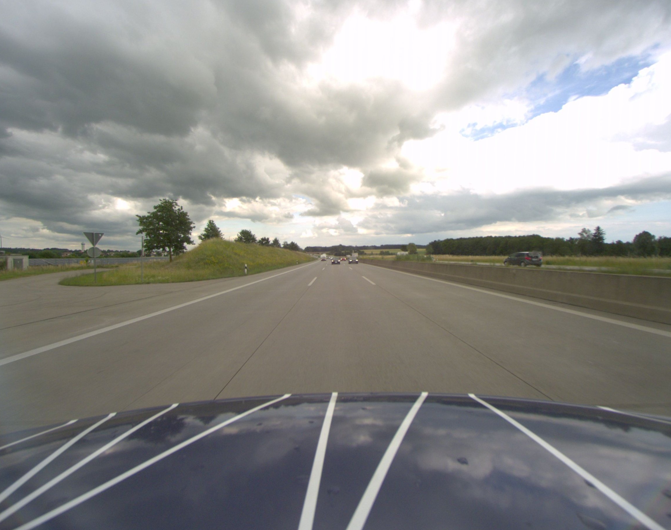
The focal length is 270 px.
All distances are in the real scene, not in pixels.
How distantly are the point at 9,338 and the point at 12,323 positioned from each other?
2.33 meters

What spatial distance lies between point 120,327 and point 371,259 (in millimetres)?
42562

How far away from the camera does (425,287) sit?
1303 cm

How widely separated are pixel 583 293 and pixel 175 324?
851cm

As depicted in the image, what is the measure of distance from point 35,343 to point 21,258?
60.6 metres

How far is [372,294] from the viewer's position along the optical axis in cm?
1138

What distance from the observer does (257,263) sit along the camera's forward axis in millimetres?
42119

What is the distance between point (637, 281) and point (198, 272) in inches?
1081

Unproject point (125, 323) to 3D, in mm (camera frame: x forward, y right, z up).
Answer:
(7396, -5830, -1612)

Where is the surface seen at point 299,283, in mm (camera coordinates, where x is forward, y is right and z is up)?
(16738, -2268, -1176)

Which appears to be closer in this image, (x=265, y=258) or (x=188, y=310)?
(x=188, y=310)

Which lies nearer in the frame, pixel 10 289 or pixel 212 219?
pixel 10 289

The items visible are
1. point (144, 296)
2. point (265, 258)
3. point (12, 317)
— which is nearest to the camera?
point (12, 317)

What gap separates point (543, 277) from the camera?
404 cm

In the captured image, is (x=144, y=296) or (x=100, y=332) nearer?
(x=100, y=332)

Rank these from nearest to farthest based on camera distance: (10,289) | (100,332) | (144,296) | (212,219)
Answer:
(100,332) < (144,296) < (10,289) < (212,219)

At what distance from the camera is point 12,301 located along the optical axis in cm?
1185

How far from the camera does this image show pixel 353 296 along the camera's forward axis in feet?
35.8

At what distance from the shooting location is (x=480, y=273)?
12117 mm

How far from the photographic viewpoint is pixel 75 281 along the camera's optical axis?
72.5ft

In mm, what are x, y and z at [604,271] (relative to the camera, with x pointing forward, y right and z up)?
(3260, 3291, -76)

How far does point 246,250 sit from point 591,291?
49067mm

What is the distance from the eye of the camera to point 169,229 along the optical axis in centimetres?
3694
